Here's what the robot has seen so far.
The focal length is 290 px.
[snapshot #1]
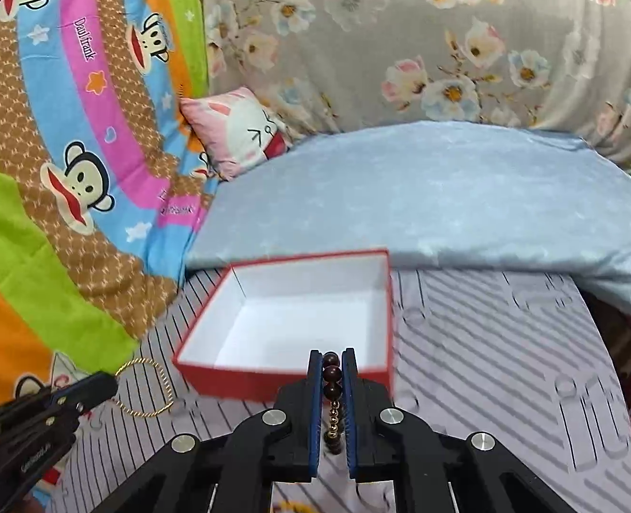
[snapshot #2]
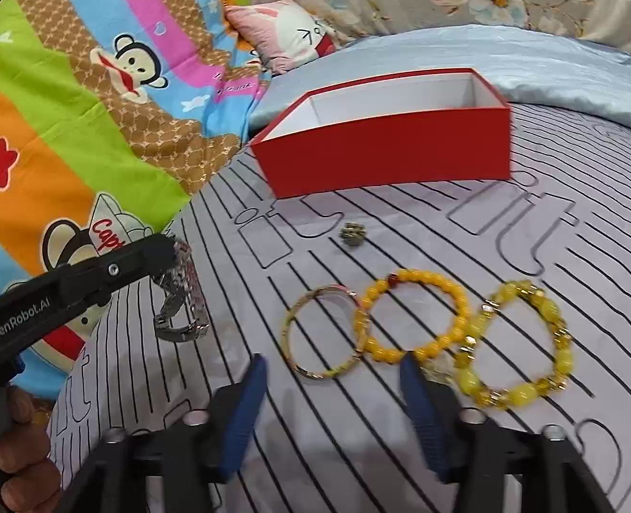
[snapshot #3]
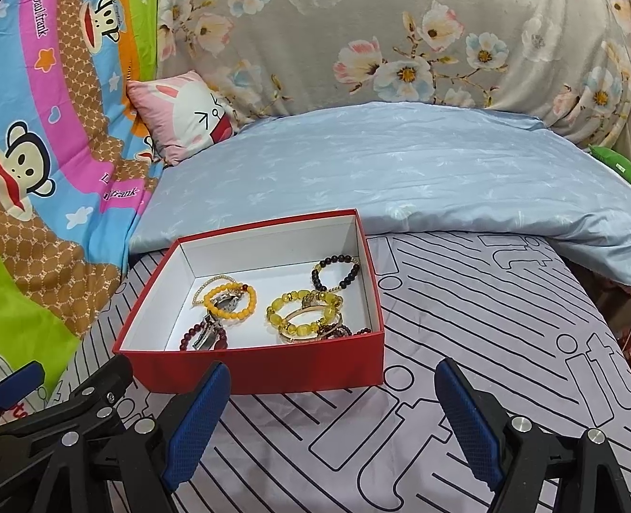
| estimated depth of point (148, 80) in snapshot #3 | 77.3 cm |
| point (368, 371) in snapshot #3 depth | 20.4 cm |
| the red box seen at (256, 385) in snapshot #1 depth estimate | 26.1 cm |
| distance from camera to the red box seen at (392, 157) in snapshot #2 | 22.8 cm |
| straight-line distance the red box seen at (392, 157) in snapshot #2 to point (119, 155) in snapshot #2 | 40.2 cm |
